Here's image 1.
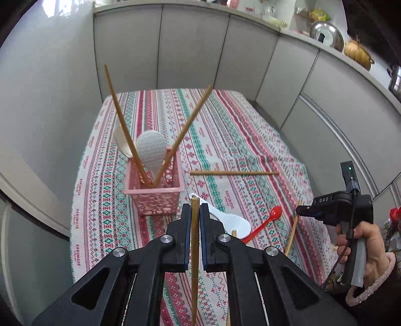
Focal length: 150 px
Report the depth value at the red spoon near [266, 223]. 28.6 cm.
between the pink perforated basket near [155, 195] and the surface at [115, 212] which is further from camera The surface at [115, 212].
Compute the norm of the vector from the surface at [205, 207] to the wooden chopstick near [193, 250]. 4.1 cm.
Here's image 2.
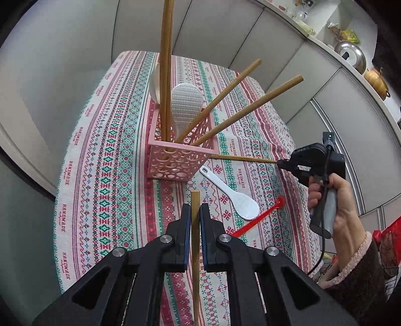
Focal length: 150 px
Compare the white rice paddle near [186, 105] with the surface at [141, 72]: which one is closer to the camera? The white rice paddle near [186, 105].
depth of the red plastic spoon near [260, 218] 27.2 cm.
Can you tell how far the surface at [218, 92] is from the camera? 42.6 cm.
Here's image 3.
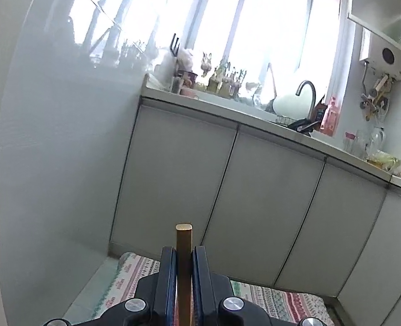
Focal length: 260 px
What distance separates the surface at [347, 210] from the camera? 103.7 cm.
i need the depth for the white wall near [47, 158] 45.3 cm.
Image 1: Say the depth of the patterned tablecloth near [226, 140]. 42.5 cm.
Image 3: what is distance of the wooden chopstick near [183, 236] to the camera 11.7 cm.
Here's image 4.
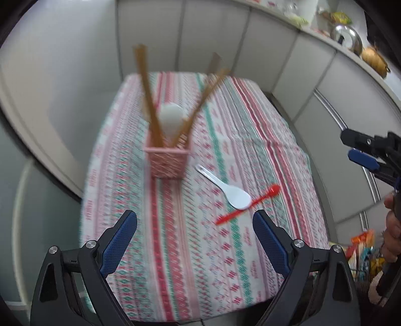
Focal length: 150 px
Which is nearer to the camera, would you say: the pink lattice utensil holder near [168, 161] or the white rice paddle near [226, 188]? The pink lattice utensil holder.
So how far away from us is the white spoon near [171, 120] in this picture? 25.4 cm.
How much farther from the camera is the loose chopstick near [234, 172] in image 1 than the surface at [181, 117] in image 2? 15.5 cm.
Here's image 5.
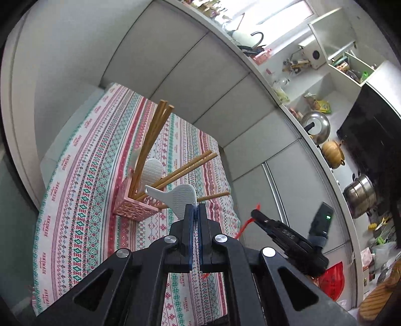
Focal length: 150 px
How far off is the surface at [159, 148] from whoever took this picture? 49.8 cm.
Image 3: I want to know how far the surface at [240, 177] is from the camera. 102.9 cm.
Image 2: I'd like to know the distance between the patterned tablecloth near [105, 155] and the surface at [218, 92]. 36.8 cm.
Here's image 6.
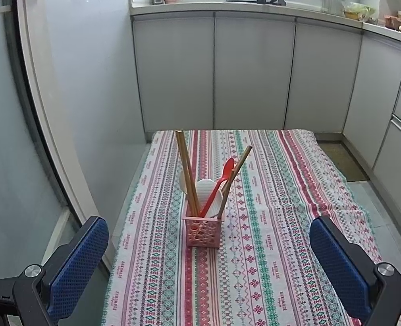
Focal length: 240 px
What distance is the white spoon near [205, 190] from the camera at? 48.9 cm.
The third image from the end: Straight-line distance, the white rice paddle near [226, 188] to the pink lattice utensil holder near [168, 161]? 13.9 cm.
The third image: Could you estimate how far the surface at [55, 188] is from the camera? 51.3 cm.
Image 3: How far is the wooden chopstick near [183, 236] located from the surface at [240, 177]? 92.8 cm.
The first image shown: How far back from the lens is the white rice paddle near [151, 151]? 21.7 cm.
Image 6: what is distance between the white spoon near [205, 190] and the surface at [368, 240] 42.0 cm.
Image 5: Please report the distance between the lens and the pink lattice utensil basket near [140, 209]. 26.6 cm.
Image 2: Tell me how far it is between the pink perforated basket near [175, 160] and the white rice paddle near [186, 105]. 7.2 cm.
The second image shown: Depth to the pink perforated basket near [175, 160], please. 18.9 cm.
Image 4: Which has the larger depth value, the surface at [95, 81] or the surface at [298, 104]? The surface at [298, 104].
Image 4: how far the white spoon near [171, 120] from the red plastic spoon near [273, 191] 27.8 cm.
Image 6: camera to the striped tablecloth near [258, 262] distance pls 46.8 cm.
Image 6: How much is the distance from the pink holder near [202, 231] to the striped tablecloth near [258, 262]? 13.5 cm.
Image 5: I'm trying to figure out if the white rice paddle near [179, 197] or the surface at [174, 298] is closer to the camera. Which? The white rice paddle near [179, 197].
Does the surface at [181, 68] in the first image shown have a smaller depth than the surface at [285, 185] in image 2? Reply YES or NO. NO.
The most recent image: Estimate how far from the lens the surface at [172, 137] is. 87.0 cm.
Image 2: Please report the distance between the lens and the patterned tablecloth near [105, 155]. 22.3 cm.
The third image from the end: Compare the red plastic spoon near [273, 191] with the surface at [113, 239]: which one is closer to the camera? The surface at [113, 239].
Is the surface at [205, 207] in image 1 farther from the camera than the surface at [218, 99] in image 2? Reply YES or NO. NO.
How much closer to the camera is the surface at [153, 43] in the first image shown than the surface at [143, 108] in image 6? 65.1 cm.
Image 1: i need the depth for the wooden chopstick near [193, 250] 11.8 cm.
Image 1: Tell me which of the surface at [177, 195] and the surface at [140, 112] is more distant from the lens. The surface at [140, 112].
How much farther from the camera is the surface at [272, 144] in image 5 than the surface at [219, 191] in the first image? 72.3 cm.
